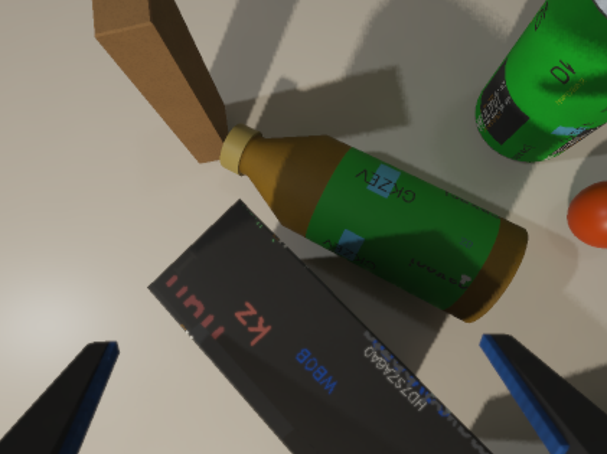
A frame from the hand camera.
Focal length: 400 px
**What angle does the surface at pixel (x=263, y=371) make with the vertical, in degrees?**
90°

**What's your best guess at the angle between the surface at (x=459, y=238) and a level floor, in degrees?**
2°

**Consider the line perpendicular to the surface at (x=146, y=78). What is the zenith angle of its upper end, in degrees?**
90°

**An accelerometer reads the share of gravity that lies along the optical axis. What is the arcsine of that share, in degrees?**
77°

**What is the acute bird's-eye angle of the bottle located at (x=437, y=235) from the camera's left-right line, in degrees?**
29°

